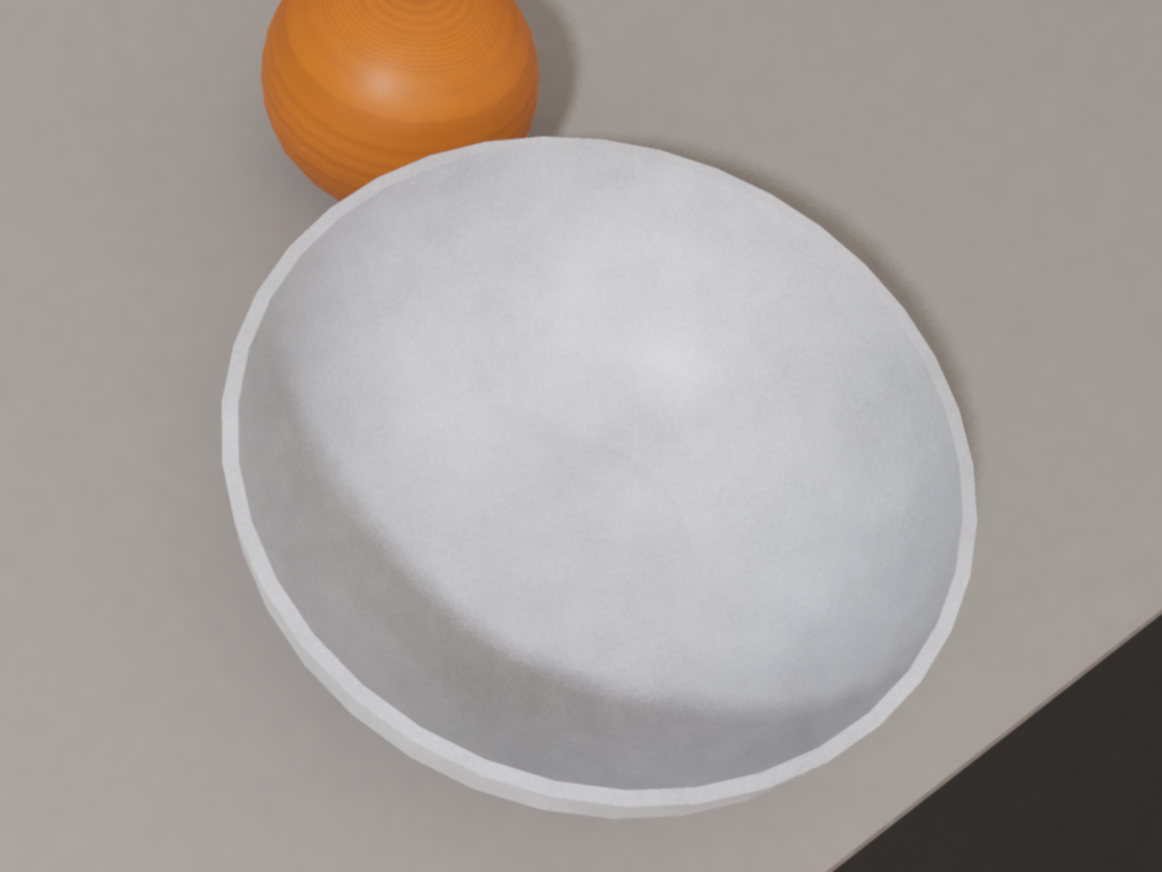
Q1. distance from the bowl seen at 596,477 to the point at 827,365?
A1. Approximately 58 mm.

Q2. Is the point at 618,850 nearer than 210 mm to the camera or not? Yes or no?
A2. No.

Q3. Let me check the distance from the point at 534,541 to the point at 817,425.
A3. Approximately 69 mm.

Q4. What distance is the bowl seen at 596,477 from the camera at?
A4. Approximately 389 mm.

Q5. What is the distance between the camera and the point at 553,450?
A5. Approximately 390 mm.

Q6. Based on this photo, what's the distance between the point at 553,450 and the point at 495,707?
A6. Approximately 66 mm.

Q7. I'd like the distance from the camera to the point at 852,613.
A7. Approximately 361 mm.

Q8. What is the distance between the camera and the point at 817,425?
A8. Approximately 385 mm.

